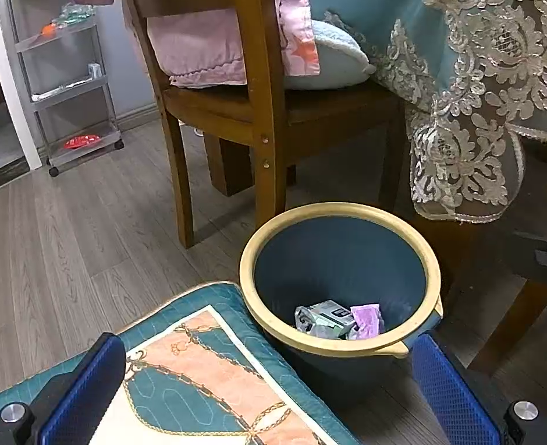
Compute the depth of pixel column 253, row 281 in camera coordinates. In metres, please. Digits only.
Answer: 0.442
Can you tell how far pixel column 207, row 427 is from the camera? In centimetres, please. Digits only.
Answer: 31.8
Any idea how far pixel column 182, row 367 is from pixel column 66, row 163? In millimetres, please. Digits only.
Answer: 1287
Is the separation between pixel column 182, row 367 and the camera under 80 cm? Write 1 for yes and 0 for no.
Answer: 1
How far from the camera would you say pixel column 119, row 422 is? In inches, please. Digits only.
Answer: 12.5
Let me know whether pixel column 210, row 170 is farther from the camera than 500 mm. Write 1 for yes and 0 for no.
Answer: 1
